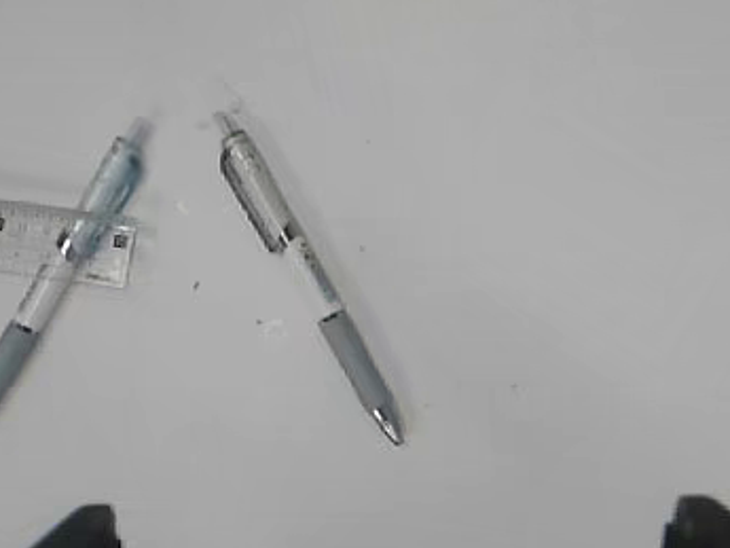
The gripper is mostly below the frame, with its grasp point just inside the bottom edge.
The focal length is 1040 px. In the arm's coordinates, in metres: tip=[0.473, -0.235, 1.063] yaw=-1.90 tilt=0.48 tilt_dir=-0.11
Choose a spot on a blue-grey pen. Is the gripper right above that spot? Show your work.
Blue-grey pen: pixel (117, 178)
Where the gripper would land: (450, 406)
Offset right in the image ≈ -0.131 m
Offset up in the image ≈ 0.090 m
Image right, in the arm's axes = (cos(yaw), sin(yaw)) = (cos(-1.90), sin(-1.90)) = (-0.323, -0.946)
Image up, in the arm's axes = (-sin(yaw), cos(yaw)) = (0.946, -0.323)
Move = offset right × image right + offset up × image up = -0.131 × (-0.323, -0.946) + 0.090 × (0.946, -0.323) = (0.127, 0.095) m
Goal = tip + move = (0.473, -0.235) + (0.127, 0.095) = (0.600, -0.140) m
Length of the move = √(0.127² + 0.095²) = 0.159 m
Lined up (within 0.02 m)? 0.159 ≥ 0.02, so no
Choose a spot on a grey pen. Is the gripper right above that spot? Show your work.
Grey pen: pixel (248, 174)
Where the gripper would land: (450, 406)
Offset right in the image ≈ -0.079 m
Offset up in the image ≈ 0.091 m
Image right, in the arm's axes = (cos(yaw), sin(yaw)) = (cos(-1.90), sin(-1.90)) = (-0.323, -0.946)
Image up, in the arm's axes = (-sin(yaw), cos(yaw)) = (0.946, -0.323)
Move = offset right × image right + offset up × image up = -0.079 × (-0.323, -0.946) + 0.091 × (0.946, -0.323) = (0.112, 0.045) m
Goal = tip + move = (0.473, -0.235) + (0.112, 0.045) = (0.585, -0.190) m
Length of the move = √(0.112² + 0.045²) = 0.121 m
Lined up (within 0.02 m)? 0.121 ≥ 0.02, so no
